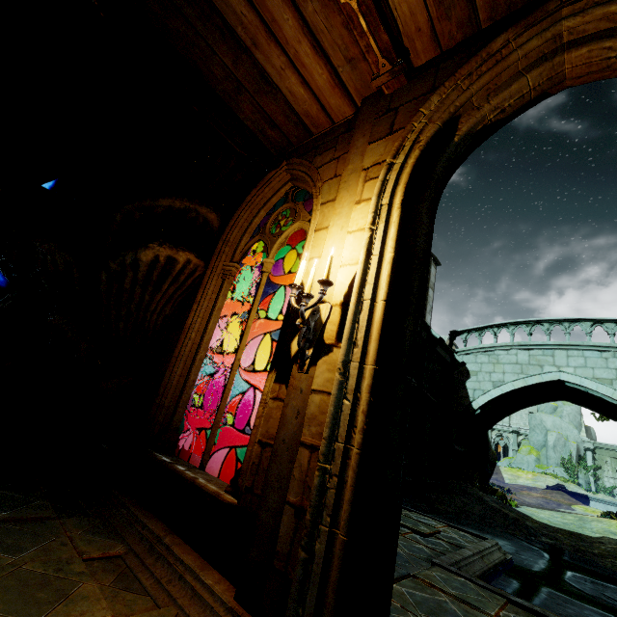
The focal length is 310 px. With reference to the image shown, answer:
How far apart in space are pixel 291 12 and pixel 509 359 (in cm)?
1530

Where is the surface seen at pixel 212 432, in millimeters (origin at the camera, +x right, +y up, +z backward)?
(-1089, -1407, -3504)

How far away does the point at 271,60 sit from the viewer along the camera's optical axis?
3.66 meters

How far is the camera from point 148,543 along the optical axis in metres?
2.71

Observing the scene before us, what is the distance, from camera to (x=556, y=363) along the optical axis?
1291cm

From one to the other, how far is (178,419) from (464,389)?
560 inches

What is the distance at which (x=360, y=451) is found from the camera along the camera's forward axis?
6.41 ft

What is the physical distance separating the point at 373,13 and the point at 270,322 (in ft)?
17.5

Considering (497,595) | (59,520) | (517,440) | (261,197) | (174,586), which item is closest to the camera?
(174,586)

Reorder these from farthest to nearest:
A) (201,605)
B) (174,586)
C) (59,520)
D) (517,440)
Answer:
(517,440)
(59,520)
(174,586)
(201,605)

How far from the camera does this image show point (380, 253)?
255 cm

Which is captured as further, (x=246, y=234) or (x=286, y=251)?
(x=286, y=251)

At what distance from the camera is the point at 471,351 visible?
15.1m

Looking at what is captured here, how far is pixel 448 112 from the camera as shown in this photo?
9.07 feet

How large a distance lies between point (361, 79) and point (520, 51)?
166cm

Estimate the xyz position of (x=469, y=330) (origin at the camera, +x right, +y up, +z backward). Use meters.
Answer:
(8.26, -1.12, -15.87)

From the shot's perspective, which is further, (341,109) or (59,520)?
(341,109)

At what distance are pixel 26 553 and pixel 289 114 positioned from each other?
17.3 feet

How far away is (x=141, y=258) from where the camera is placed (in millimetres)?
4184

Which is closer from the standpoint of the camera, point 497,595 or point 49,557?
point 49,557

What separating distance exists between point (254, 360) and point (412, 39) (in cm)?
569

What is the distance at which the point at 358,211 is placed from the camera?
9.70ft

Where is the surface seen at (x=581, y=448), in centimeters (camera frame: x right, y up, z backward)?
(3342, -1715, -3772)
